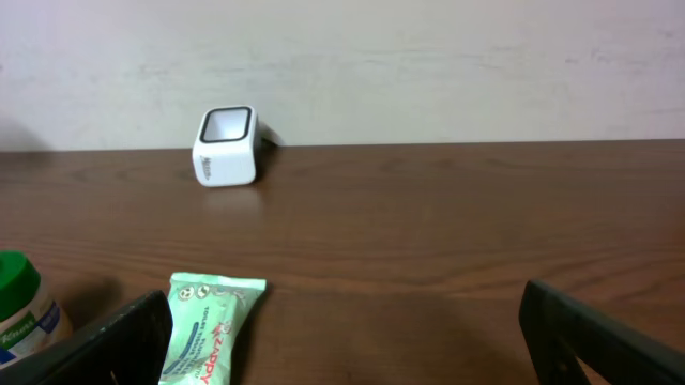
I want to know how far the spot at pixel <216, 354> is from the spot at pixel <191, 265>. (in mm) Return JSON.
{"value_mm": 145}
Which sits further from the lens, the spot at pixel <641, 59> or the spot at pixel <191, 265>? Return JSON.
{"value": "spot at pixel <641, 59>"}
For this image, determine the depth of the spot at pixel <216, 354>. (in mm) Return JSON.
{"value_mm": 244}
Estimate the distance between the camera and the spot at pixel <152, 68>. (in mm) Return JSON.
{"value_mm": 575}
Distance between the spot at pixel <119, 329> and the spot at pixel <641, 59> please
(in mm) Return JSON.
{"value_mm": 648}
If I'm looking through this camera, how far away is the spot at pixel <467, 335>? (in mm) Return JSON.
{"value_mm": 269}
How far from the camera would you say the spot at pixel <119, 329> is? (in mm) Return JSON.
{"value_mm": 75}
